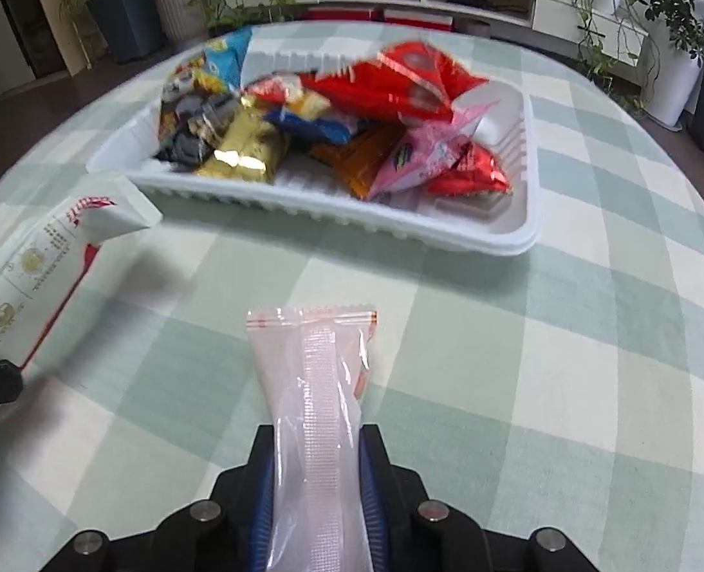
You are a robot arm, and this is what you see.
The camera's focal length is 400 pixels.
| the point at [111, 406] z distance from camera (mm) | 140 |
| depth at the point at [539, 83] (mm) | 326 |
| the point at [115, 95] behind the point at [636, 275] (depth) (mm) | 178 |
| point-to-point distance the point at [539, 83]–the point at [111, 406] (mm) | 431 |
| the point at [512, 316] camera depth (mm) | 164 |
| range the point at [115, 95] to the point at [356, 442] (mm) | 459 |
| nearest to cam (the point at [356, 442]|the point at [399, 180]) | point at [356, 442] |
